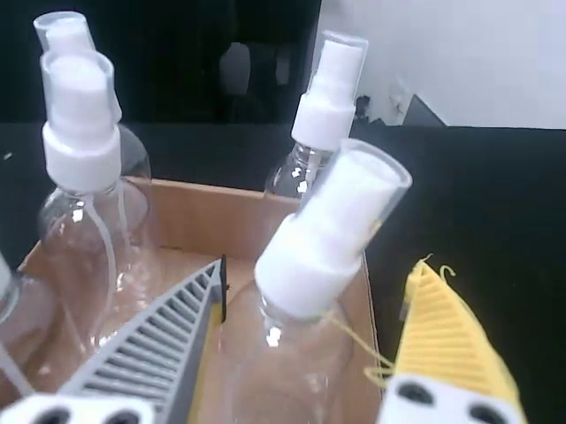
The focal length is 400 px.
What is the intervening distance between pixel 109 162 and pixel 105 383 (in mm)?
75

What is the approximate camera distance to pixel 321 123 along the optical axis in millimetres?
158

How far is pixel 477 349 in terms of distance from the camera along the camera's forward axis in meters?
0.088

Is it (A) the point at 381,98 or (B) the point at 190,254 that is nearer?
(B) the point at 190,254

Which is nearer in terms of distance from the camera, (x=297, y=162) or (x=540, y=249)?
(x=297, y=162)

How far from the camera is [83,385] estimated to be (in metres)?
0.077

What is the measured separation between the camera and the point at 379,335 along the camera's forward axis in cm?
24.0

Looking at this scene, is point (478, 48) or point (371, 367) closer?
point (371, 367)

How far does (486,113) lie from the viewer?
1.064 metres

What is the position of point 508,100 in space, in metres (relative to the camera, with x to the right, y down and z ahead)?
(0.574, -0.258, 0.977)

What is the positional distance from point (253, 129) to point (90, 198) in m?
0.305

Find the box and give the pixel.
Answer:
(222,216)

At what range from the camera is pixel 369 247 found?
0.299m

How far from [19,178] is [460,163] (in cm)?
40.3

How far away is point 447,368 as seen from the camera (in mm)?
85

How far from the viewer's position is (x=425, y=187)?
1.212ft

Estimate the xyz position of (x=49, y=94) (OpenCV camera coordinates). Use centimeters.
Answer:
(-6.3, -3.2, 11.4)

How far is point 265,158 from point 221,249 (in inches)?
5.99
